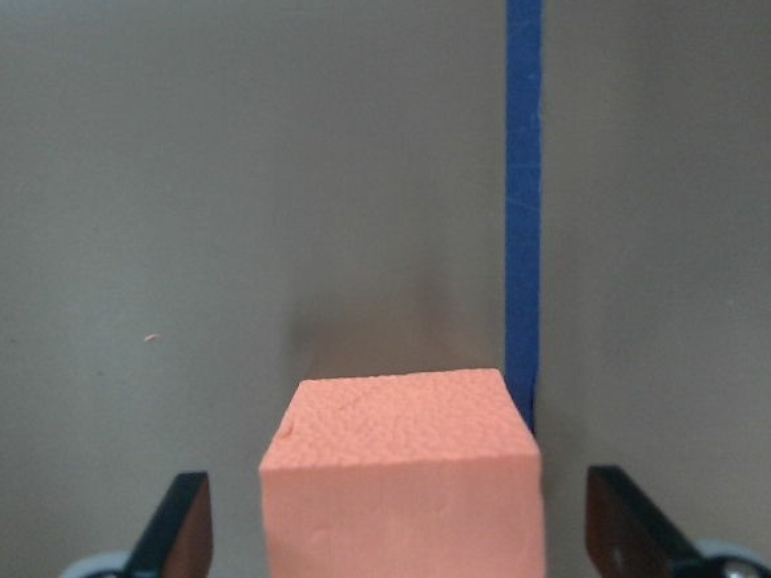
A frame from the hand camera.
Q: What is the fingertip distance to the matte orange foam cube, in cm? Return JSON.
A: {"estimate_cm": 3.8}
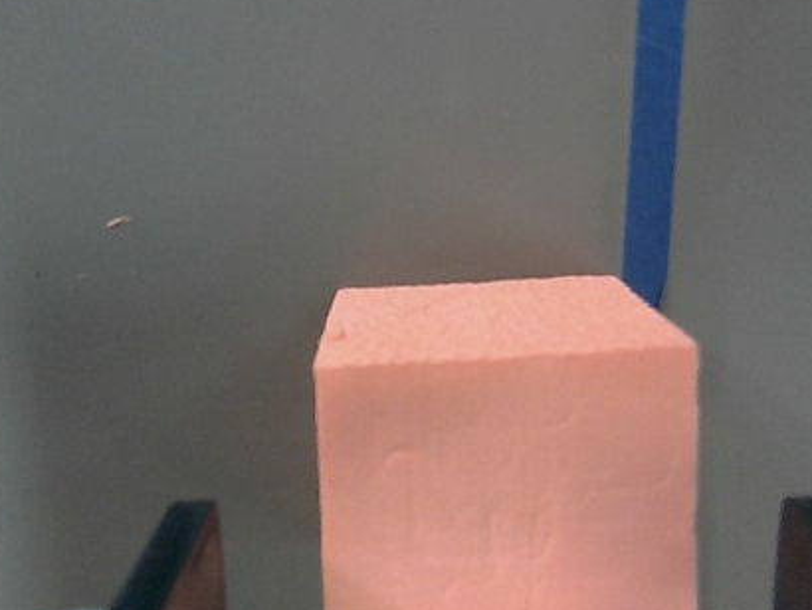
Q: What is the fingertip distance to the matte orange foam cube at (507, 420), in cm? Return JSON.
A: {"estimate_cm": 2.7}
